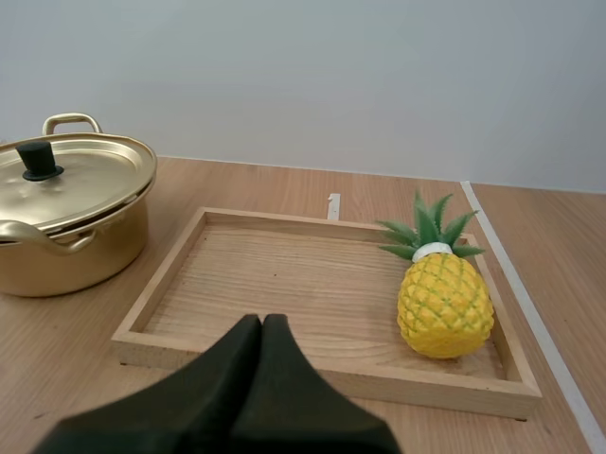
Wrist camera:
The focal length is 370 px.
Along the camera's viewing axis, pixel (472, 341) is 218 millimetres out.
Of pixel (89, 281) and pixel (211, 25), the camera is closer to pixel (89, 281).
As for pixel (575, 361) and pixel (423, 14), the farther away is pixel (423, 14).
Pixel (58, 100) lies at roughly 472 millimetres from the camera.
